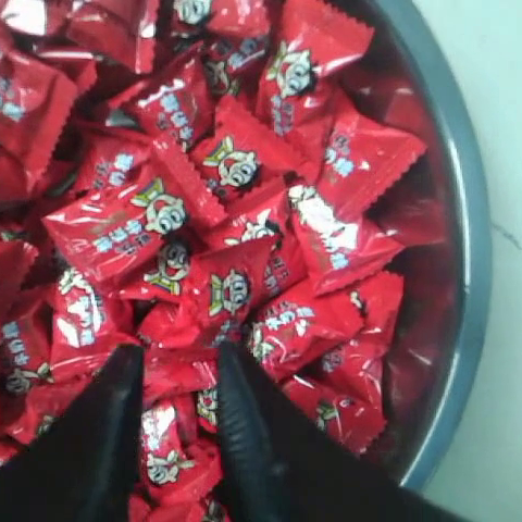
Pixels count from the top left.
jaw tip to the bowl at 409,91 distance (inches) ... 4
